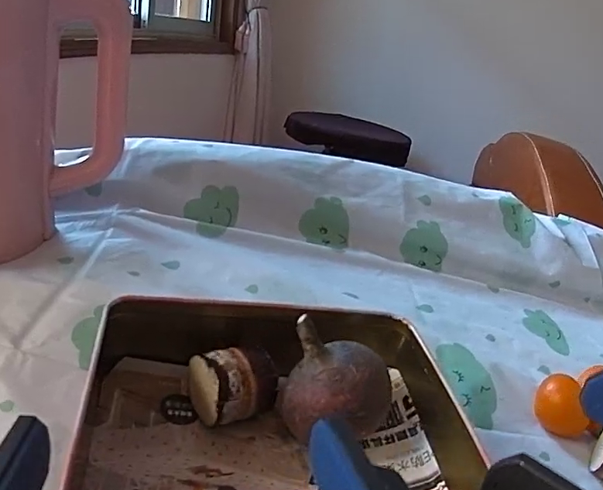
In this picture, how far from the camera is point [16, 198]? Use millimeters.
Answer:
About 288 mm.
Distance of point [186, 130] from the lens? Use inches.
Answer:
About 78.9 in.
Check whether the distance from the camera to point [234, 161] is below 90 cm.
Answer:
Yes.
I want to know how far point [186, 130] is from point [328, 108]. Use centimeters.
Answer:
About 87.7 cm.
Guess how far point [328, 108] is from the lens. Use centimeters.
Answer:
About 253.4 cm.
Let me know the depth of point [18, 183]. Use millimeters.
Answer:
About 286 mm.
